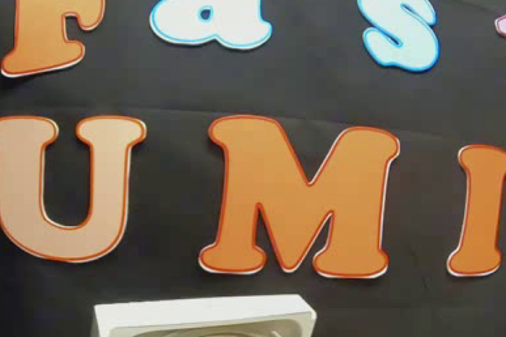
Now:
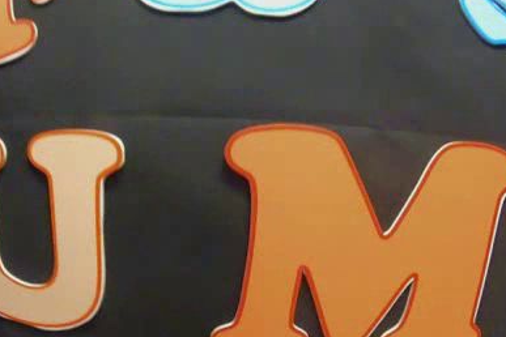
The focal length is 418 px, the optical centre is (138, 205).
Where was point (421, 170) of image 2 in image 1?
[331, 144]
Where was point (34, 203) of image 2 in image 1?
[77, 165]
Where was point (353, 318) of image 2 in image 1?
[294, 242]
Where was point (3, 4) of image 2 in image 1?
[58, 27]
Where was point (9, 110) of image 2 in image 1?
[58, 101]
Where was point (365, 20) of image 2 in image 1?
[299, 52]
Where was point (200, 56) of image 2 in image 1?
[193, 73]
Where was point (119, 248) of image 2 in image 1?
[137, 195]
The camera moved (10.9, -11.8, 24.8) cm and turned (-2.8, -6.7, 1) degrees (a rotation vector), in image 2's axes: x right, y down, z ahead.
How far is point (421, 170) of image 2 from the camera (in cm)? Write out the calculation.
In image 1: (331, 144)
Lens distortion: too large to triangulate
Depth by eye ≈ 39.2 cm
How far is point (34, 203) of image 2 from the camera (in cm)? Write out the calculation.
In image 1: (77, 165)
Lens distortion: too large to triangulate
Depth by eye ≈ 53.3 cm
